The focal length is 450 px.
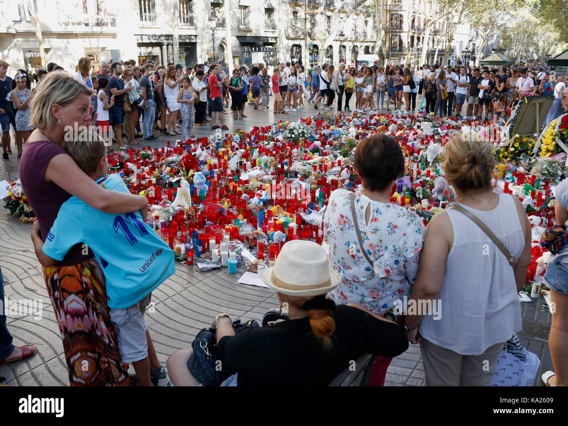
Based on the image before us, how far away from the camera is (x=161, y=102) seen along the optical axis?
12109mm

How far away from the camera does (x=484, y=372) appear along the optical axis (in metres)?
2.17

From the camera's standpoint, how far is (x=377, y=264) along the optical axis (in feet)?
7.10

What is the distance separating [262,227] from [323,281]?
12.1 feet

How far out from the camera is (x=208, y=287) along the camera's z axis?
432cm

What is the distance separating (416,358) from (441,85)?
44.5 feet

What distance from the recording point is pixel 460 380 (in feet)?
7.36

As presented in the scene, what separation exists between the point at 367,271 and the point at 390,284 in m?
0.14

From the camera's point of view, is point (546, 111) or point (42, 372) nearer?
point (42, 372)

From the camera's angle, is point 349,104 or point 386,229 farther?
point 349,104

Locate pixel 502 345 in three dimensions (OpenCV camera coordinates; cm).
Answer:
(105, 64, 216)

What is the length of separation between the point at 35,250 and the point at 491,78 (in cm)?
1625

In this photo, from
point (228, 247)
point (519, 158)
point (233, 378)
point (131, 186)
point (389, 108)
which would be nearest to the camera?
point (233, 378)

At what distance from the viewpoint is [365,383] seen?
2.13 m

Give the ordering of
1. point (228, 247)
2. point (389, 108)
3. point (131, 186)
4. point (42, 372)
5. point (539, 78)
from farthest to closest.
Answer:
point (539, 78)
point (389, 108)
point (131, 186)
point (228, 247)
point (42, 372)

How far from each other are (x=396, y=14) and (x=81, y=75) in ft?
181

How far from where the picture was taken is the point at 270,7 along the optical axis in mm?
38788

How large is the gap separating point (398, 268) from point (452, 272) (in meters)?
0.25

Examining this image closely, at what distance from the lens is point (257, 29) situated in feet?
123

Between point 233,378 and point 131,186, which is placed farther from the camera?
point 131,186

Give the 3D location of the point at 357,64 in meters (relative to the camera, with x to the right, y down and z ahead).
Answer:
(5.34, -10.79, 32.63)

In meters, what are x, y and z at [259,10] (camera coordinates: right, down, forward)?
(-2.03, -16.73, 37.26)
